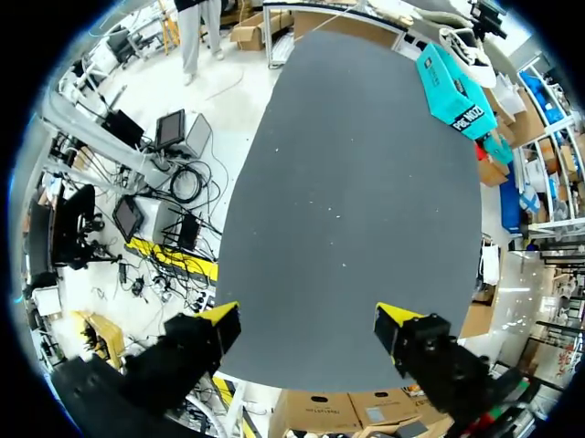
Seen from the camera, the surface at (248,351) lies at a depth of thirty-four centimetres.
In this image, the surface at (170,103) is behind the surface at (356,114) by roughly seventy-four centimetres.
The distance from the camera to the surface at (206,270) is one hundred two centimetres.
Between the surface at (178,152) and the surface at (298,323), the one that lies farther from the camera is the surface at (178,152).
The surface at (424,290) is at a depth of thirty-eight centimetres.
